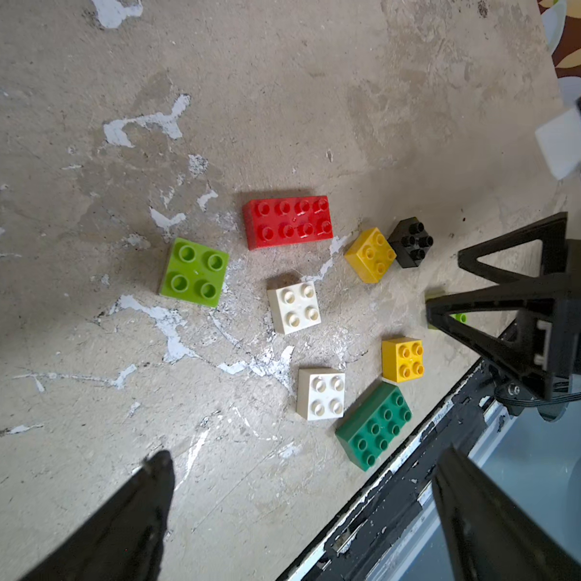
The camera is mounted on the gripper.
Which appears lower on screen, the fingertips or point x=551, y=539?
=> In the picture, point x=551, y=539 appears lower than the fingertips.
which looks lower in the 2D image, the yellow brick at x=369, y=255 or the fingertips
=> The fingertips are lower in the 2D image.
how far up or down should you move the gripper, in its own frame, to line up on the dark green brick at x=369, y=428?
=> Shift 13.1 cm down.
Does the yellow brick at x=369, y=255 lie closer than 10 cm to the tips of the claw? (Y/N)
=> N
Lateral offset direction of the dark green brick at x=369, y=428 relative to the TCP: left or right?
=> Right, judging by the image.
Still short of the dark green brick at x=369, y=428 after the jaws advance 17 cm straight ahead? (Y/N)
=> N
